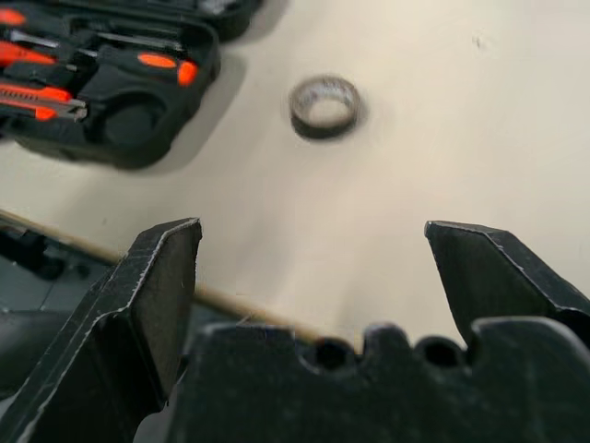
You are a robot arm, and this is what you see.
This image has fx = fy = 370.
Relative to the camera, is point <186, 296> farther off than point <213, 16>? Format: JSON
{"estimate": false}
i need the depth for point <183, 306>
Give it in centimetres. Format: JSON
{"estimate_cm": 8.1}
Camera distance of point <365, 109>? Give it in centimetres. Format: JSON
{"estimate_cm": 27.1}
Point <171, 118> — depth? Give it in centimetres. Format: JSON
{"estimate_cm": 24.7}
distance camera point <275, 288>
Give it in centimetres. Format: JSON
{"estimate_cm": 20.9}
